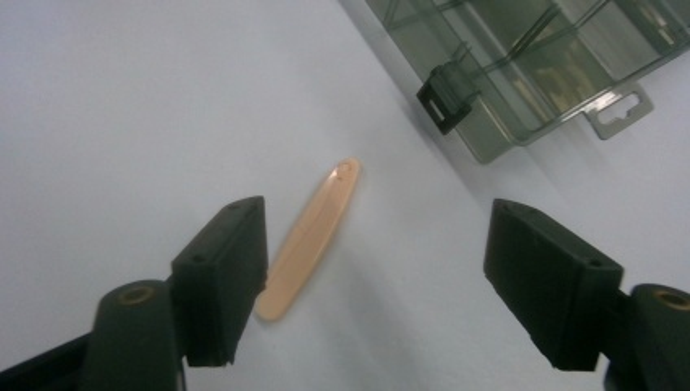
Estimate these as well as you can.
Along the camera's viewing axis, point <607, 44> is 22.2 centimeters out.
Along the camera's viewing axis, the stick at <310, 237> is 16.0 centimeters out.
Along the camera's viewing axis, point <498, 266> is 9.3 centimeters out.
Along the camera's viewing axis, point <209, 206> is 16.0 centimeters out.
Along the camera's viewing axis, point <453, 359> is 16.0 centimeters out.
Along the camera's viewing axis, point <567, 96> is 19.5 centimeters out.
